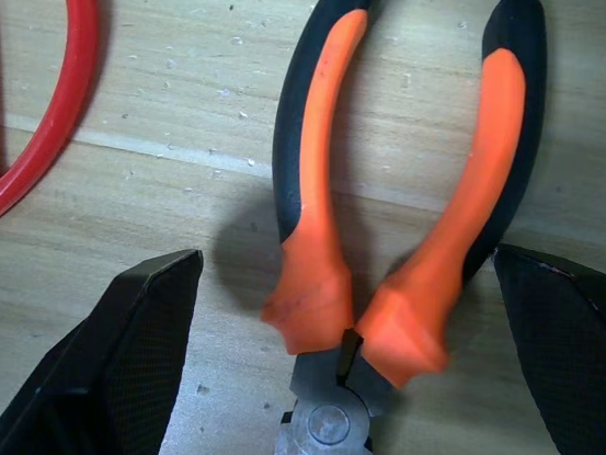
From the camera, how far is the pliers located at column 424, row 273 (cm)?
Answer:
Roughly 9.2 cm.
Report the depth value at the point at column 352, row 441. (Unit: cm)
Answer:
Roughly 9.3 cm.
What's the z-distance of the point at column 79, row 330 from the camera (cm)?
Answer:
Roughly 6.5 cm.
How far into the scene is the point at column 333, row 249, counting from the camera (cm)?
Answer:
Roughly 9.6 cm.
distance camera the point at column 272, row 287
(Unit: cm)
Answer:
Roughly 11.0 cm.
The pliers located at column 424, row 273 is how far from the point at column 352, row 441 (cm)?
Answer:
Roughly 4.0 cm.
